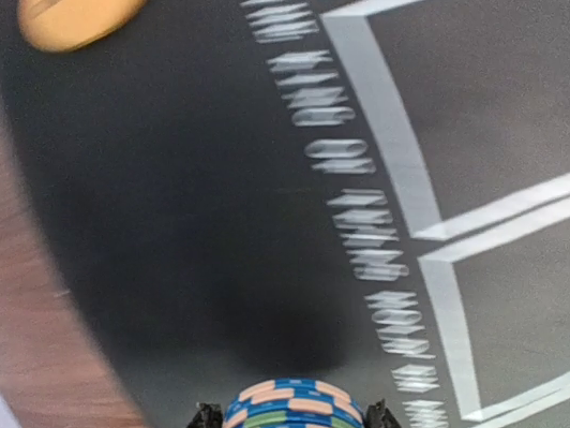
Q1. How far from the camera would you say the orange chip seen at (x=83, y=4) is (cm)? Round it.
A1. 10

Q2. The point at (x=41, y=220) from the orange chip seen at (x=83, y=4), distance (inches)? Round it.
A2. 3

